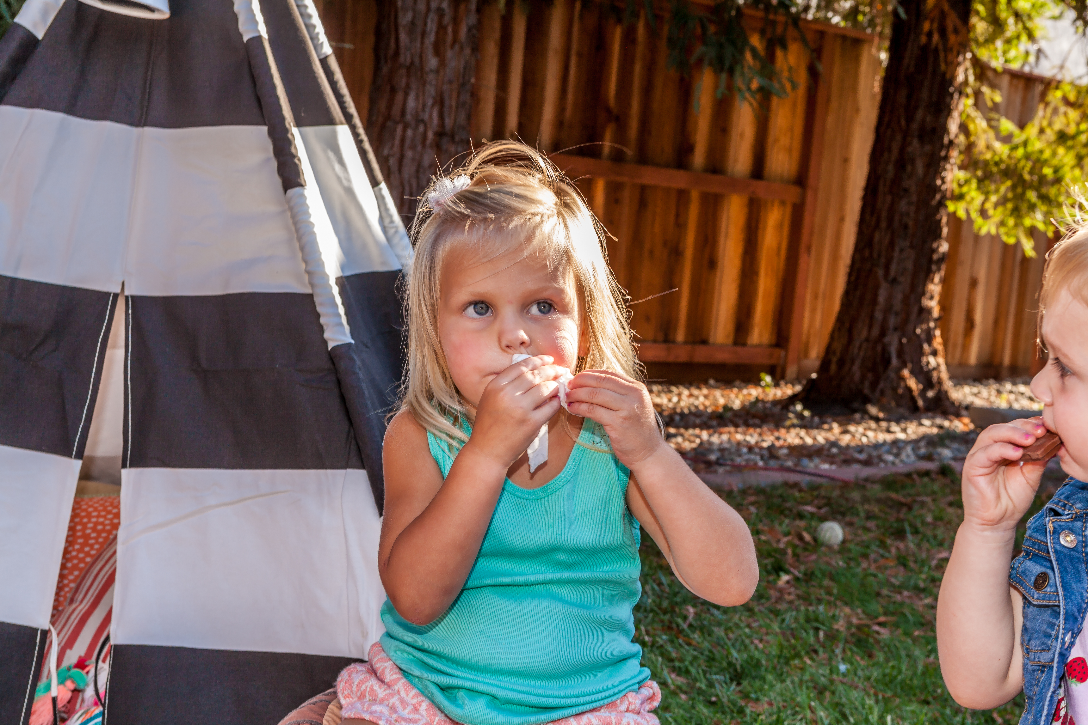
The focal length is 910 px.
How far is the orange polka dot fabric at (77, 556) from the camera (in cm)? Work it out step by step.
Endpoints: (77, 496), (53, 617)
Physical size ≈ 34.8 cm
Size in pixels = √((77 − 53)² + (617 − 496)²) = 123 px
Depth = focal length × physical size ÷ size in pixels = 910 × 34.8 ÷ 123 = 257.5 cm
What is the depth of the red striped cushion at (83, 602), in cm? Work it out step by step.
Endpoints: (114, 536), (57, 666)
Physical size ≈ 36.0 cm
Size in pixels = √((114 − 57)² + (666 − 536)²) = 142 px
Depth = focal length × physical size ÷ size in pixels = 910 × 36.0 ÷ 142 = 230.7 cm
